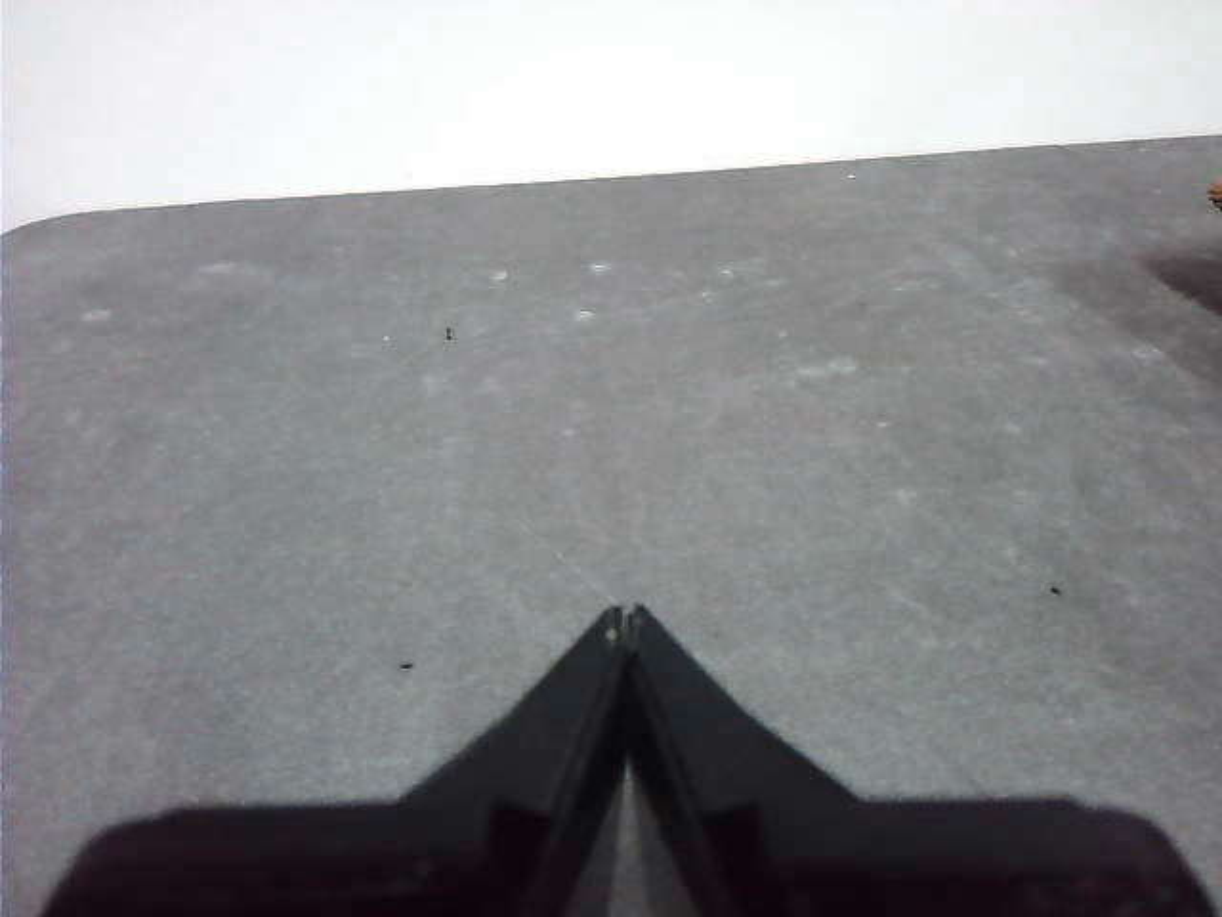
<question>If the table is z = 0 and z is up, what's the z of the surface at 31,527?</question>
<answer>0.0 centimeters</answer>
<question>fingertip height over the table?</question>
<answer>11.0 centimeters</answer>
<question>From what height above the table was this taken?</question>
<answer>20.6 centimeters</answer>
